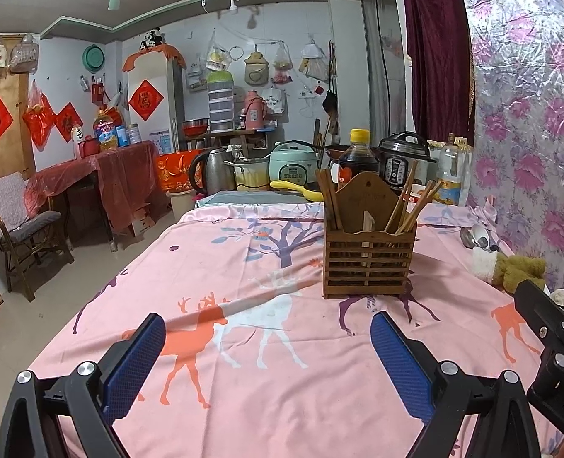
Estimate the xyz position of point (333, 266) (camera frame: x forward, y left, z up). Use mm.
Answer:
(391, -81, -59)

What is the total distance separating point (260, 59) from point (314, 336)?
2619 millimetres

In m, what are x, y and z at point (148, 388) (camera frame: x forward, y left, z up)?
(0.236, 0.162, -0.194)

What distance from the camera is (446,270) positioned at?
0.437 m

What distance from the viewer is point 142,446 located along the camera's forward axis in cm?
16.2

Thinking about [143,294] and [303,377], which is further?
[143,294]

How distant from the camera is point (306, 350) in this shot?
308 millimetres

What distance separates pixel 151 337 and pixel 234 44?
2864mm

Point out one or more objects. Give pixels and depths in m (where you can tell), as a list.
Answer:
- chair (16,226)
- wooden slatted utensil holder (369,257): 0.378 m
- soy sauce bottle (358,160): 0.405 m

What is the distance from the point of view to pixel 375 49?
1.882 metres

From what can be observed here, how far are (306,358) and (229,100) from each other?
2284 millimetres

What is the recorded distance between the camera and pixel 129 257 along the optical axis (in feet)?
5.235

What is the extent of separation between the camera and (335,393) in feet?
0.799

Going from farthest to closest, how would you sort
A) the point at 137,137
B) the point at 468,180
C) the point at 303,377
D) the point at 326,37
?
the point at 326,37 > the point at 137,137 > the point at 468,180 > the point at 303,377

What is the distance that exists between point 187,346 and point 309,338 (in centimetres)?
17.1

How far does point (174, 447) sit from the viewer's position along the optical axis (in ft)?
0.559

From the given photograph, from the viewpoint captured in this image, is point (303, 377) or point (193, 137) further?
point (193, 137)

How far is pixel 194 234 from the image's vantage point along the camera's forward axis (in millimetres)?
649
